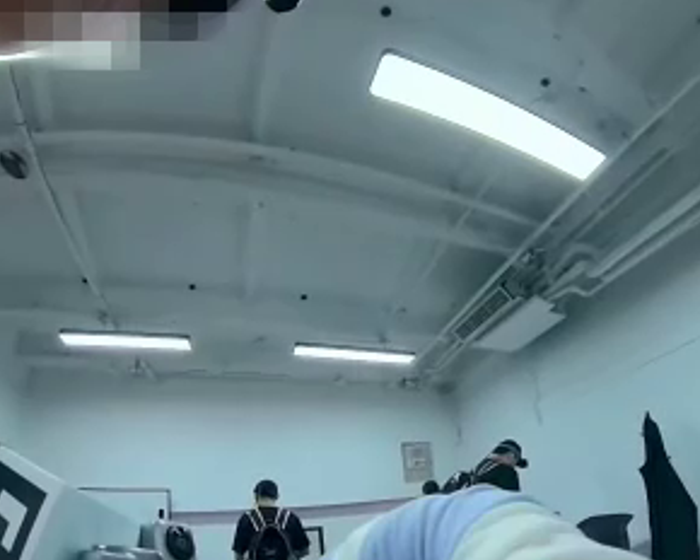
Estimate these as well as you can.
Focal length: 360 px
The picture puts the spot at pixel (343,346) at a depth of 3.41 m.
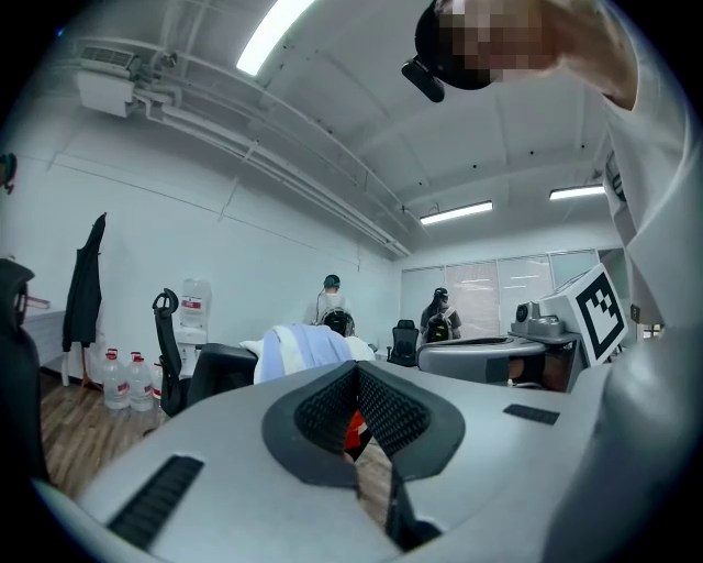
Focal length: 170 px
The picture puts the spot at pixel (292,196) at a depth of 2.27 m.
